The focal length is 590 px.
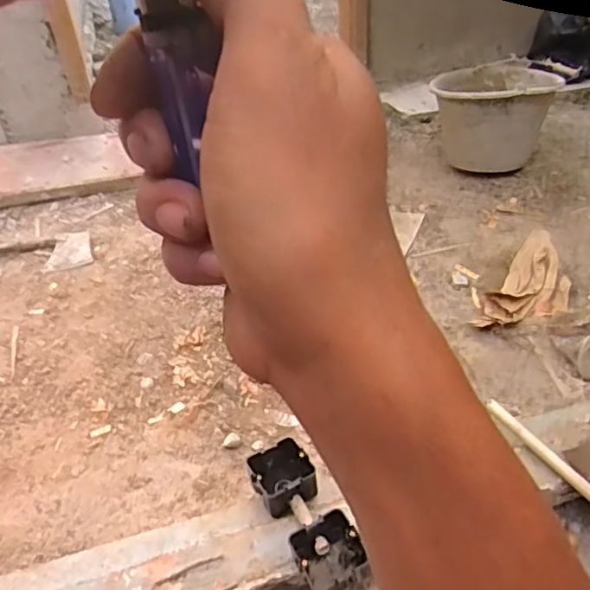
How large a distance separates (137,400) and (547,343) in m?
0.689

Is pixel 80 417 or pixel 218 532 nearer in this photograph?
pixel 218 532

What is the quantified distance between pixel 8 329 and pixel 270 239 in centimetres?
116.0

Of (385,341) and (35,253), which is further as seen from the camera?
(35,253)

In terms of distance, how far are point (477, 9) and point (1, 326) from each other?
1560 millimetres

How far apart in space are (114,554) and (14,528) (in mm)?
200

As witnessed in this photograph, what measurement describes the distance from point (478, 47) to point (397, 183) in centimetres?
65.9

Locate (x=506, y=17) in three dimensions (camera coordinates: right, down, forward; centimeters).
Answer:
(63.6, -83.4, 176.7)

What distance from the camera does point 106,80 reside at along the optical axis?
0.579 feet

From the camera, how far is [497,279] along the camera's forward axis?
110.9 centimetres

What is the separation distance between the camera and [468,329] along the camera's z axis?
1028 millimetres

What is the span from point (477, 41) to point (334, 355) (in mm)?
1927

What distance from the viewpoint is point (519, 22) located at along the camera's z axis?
1.771 m

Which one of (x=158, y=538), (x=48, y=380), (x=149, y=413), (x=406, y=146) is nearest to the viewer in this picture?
(x=158, y=538)

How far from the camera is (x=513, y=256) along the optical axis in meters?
1.157

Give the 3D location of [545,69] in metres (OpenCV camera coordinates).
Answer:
(0.609, -0.548, 1.428)

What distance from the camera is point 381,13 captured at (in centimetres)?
172.3

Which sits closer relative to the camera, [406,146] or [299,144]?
[299,144]

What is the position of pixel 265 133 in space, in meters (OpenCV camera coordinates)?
(-0.007, -0.036, 0.133)

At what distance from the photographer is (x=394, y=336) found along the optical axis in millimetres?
141

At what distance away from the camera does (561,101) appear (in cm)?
173.4

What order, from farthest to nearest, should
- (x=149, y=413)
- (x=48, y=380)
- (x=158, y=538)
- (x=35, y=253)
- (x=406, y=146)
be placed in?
(x=406, y=146) > (x=35, y=253) > (x=48, y=380) > (x=149, y=413) > (x=158, y=538)

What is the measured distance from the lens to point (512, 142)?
1371 millimetres
